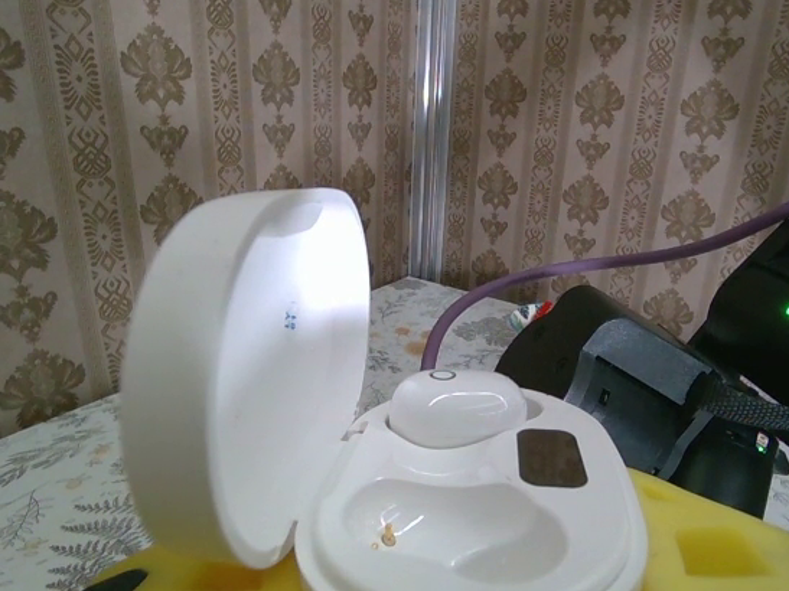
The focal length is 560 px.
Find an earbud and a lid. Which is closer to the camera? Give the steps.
Earbud: at (443, 408), depth: about 8.2 cm
Lid: at (217, 312), depth: about 4.5 cm
Compare the depths: 4.5 < 8.2
Answer: lid
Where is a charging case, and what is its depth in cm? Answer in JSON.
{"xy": [508, 538], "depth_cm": 5.9}
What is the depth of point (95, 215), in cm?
49.6
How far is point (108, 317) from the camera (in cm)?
52.6
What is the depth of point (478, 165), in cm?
87.2
